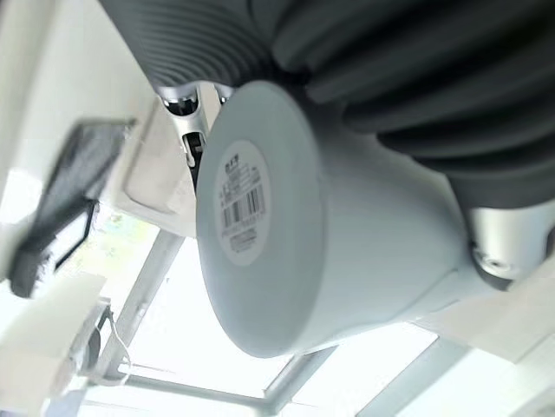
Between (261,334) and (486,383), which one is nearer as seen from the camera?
(261,334)

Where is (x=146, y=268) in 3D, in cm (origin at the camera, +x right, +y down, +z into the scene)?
(-70.2, 22.8, 140.2)

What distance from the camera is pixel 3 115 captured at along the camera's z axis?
0.752 feet

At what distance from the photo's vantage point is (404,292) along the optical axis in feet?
0.25

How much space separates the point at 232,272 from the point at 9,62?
283 mm

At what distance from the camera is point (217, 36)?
6.3 centimetres

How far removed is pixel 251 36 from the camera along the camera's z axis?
61 mm

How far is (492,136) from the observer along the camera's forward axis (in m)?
0.05

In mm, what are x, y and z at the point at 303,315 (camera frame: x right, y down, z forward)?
(5, 22, 65)

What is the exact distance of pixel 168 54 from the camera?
0.235 ft

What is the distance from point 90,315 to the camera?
0.64 metres

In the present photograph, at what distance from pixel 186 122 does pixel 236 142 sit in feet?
0.18

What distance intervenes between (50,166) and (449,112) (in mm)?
398

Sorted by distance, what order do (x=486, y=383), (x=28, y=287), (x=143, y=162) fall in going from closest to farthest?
(x=28, y=287) < (x=143, y=162) < (x=486, y=383)

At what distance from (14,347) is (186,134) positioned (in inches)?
25.20

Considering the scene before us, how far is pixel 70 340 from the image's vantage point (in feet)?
1.83

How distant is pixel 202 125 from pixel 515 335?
5.907 ft

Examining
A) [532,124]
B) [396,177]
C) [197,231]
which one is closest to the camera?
[532,124]

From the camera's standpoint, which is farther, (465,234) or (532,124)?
(465,234)

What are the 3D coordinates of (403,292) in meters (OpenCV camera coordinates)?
(0.034, 0.019, 0.076)

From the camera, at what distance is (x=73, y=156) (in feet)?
1.16

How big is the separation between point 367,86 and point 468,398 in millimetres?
2222

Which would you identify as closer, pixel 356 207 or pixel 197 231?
pixel 356 207
